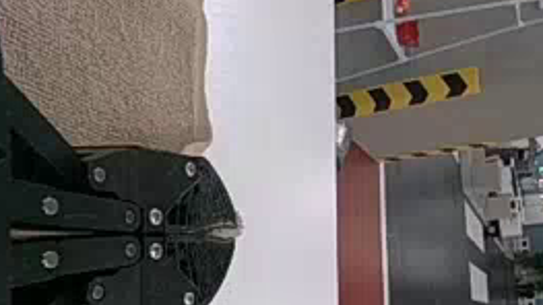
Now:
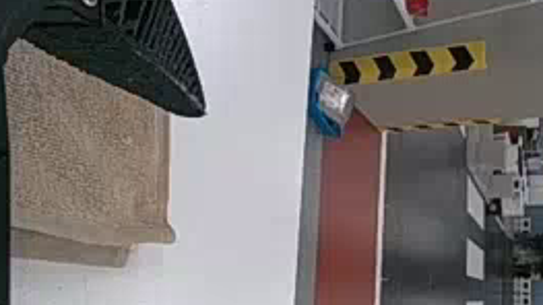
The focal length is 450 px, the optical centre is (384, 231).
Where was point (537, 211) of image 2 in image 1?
[535, 229]
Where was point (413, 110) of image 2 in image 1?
[410, 139]
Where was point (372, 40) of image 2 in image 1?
[365, 73]
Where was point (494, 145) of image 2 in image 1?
[487, 168]
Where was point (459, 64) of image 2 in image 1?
[452, 91]
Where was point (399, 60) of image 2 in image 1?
[393, 91]
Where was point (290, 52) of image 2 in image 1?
[320, 83]
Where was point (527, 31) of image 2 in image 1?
[518, 55]
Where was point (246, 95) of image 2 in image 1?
[286, 128]
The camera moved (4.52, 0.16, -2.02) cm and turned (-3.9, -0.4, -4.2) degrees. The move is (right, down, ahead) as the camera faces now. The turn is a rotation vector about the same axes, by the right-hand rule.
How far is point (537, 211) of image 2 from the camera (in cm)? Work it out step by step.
Same point in image 1: (535, 229)
Lens distortion: small
Without the rotation = (535, 229) rotated by (3.9, 0.4, 4.2) degrees = (540, 210)
Parallax in x = 540 - 537 = 3 px, too small to triangulate
Depth ≈ 1238.7 cm
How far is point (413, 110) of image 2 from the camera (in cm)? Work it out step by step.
Same point in image 1: (410, 139)
Lens distortion: small
Without the rotation = (410, 139) rotated by (3.9, 0.4, 4.2) degrees = (422, 109)
Parallax in x = 422 - 413 = 9 px, too small to triangulate
Depth ≈ 264.3 cm
